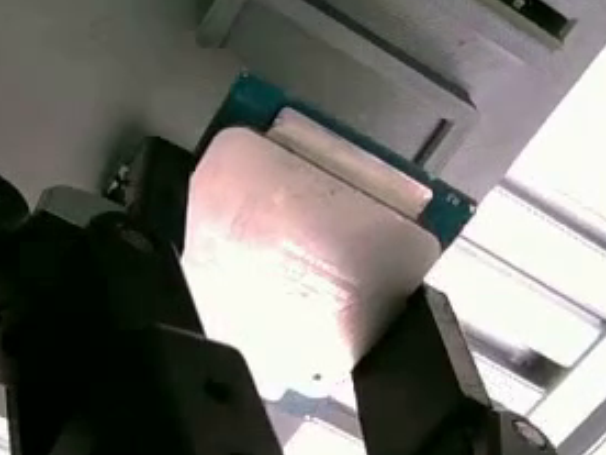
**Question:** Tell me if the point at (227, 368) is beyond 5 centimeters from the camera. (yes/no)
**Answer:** Yes.

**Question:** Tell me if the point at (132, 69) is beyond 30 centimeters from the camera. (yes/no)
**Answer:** No.

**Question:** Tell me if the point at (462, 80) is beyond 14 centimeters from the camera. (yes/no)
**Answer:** Yes.

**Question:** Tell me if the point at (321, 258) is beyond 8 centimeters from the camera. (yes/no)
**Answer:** Yes.

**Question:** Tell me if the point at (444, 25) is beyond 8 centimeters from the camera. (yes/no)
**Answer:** Yes.

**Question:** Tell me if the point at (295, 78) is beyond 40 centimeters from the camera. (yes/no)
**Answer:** No.

